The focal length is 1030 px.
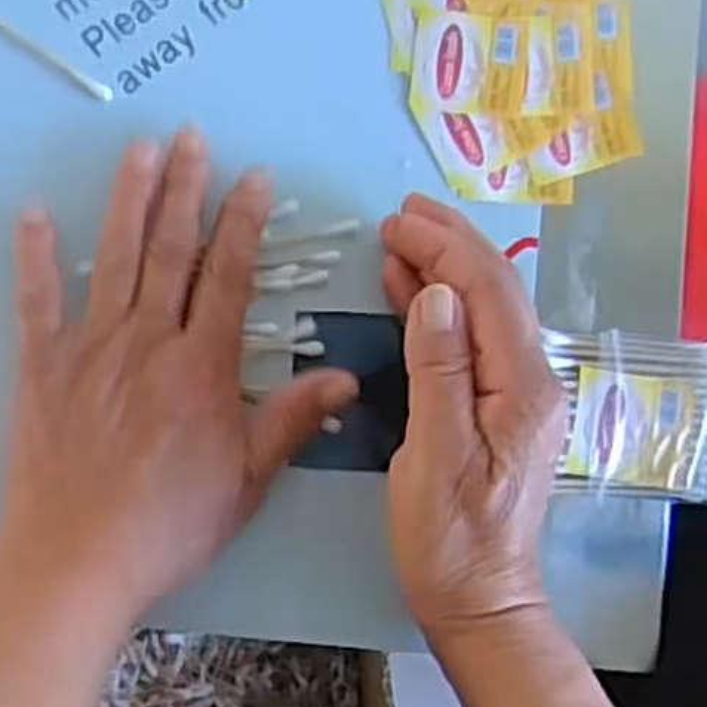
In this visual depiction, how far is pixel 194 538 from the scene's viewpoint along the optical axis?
344mm

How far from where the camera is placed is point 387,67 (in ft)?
1.352

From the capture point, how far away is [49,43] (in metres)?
0.391

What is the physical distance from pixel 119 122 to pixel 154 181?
1.38 inches

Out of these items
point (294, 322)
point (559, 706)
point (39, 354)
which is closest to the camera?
point (559, 706)

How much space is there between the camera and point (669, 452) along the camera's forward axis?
39.8 centimetres

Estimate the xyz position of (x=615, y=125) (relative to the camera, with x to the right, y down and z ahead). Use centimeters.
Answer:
(9.9, -8.7, 42.0)

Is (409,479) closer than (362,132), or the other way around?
(409,479)

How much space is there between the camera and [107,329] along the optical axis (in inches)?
14.17

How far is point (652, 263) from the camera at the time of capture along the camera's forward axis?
0.419 meters

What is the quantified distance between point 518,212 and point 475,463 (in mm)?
130

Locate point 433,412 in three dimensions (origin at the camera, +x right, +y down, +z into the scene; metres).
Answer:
(0.024, 0.019, 0.333)

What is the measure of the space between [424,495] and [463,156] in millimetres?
147

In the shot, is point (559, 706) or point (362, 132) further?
point (362, 132)

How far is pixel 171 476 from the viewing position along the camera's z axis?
1.117 ft

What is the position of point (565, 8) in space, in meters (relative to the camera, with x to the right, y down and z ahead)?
(0.080, -0.133, 0.422)

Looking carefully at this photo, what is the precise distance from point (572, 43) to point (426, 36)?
5.7cm

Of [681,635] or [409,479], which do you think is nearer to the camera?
[409,479]

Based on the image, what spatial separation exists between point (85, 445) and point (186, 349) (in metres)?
0.050

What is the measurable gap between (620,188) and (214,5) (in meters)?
0.173

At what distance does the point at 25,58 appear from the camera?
15.31 inches

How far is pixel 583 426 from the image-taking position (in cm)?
39.3

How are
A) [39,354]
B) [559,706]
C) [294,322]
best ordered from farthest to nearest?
[294,322]
[39,354]
[559,706]
